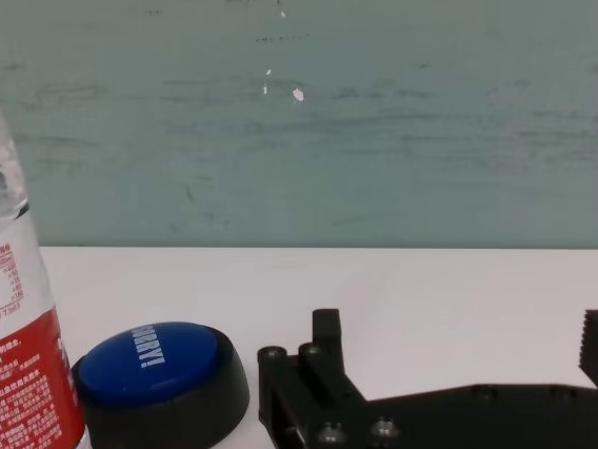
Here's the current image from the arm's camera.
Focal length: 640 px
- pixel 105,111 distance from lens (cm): 54
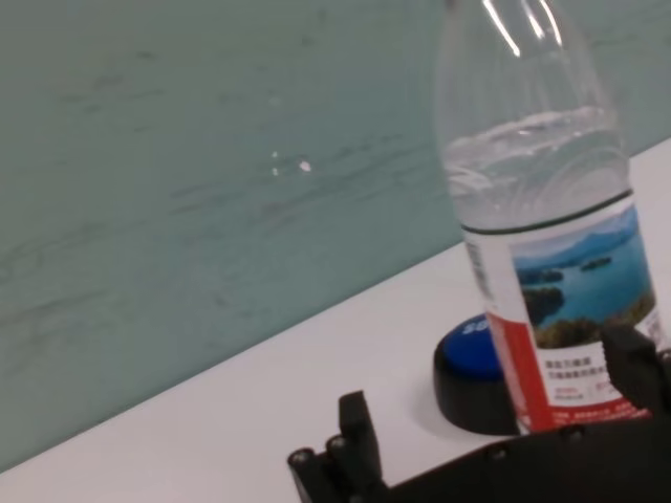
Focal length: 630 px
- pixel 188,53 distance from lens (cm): 47
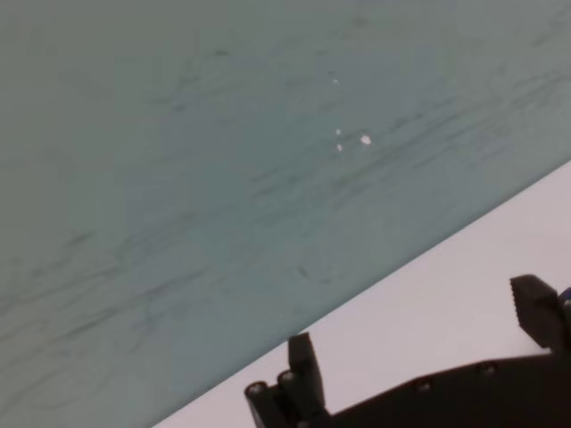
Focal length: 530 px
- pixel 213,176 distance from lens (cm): 43
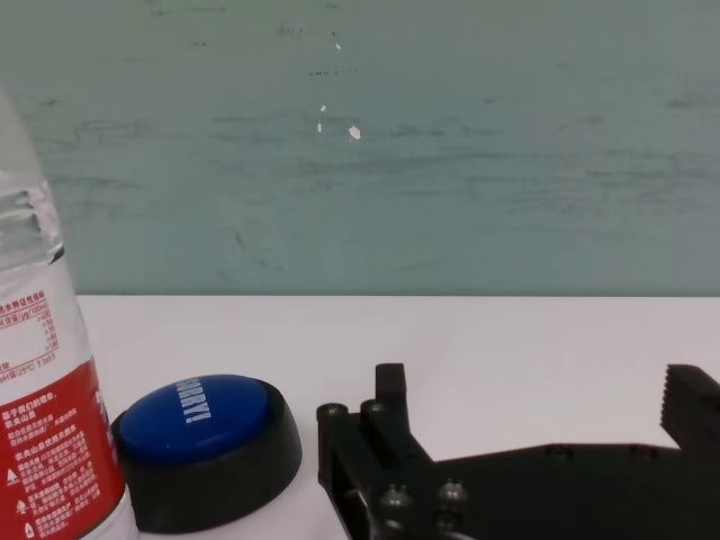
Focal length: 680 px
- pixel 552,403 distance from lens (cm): 35
